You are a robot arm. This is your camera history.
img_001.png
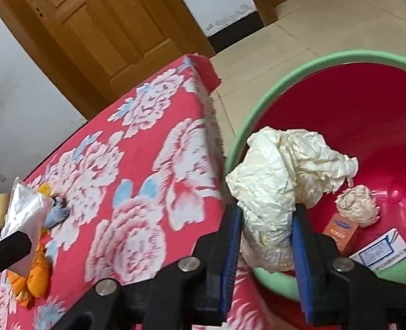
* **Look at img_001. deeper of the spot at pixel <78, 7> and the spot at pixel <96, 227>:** the spot at pixel <78, 7>
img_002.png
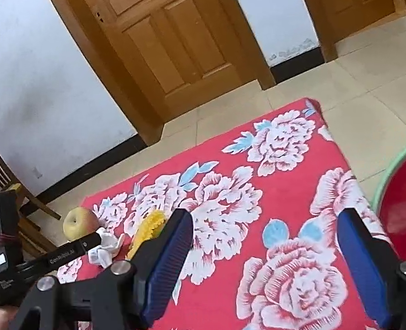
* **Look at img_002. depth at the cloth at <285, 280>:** 25.4 cm
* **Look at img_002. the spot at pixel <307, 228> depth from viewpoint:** 28.2 cm
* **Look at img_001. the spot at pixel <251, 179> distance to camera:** 12.0 cm
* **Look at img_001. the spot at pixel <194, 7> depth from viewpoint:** 144.0 cm
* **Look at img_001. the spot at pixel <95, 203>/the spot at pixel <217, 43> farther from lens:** the spot at pixel <217, 43>
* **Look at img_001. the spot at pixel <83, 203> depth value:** 34.0 cm
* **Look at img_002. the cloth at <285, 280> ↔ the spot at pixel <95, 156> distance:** 203.8 cm
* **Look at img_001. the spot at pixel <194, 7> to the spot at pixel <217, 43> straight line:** 27.5 cm
